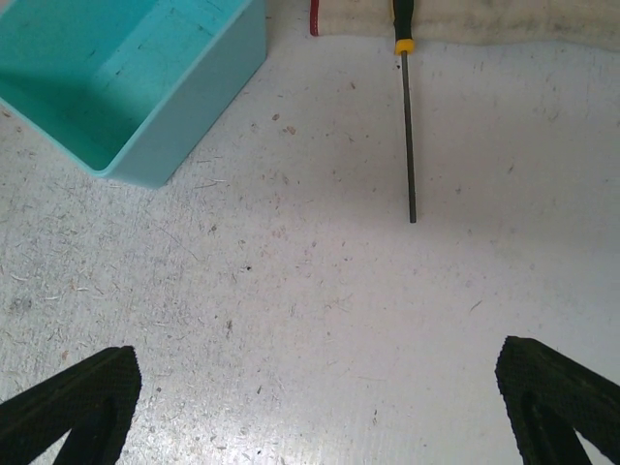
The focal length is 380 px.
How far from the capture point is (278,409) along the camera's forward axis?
244 mm

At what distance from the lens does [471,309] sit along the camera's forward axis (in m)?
0.25

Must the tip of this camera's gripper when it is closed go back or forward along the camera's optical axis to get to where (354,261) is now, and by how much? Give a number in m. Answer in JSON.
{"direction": "forward", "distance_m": 0.160}

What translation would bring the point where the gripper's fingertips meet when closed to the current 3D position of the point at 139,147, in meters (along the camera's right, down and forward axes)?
(-0.091, -0.078, 0.105)

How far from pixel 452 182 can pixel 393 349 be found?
12.1 cm

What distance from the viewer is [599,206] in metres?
0.26

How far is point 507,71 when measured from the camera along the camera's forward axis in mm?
270

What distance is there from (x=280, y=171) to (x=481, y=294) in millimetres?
160

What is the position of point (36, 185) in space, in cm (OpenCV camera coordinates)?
(-19.2, -3.2, 26.3)

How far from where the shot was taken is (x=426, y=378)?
24.5 centimetres

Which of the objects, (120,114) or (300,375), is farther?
(120,114)

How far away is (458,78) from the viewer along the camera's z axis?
270 millimetres

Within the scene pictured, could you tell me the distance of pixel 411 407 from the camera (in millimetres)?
243

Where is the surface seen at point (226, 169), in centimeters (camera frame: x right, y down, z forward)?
(-5.7, -4.3, 26.4)

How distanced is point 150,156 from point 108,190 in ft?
0.23

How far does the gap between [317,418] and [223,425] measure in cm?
6.1

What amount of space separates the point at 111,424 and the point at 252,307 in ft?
0.55

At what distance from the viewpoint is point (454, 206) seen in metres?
0.26

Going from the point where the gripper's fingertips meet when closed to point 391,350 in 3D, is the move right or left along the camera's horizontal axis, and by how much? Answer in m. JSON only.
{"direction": "right", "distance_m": 0.055}

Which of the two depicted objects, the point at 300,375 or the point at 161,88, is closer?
the point at 300,375

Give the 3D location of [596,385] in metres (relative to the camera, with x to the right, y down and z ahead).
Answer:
(0.050, 0.027, 0.065)

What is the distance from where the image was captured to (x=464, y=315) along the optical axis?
25.0 cm

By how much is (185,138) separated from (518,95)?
235 millimetres

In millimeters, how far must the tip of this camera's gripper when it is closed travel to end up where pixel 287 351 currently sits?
160
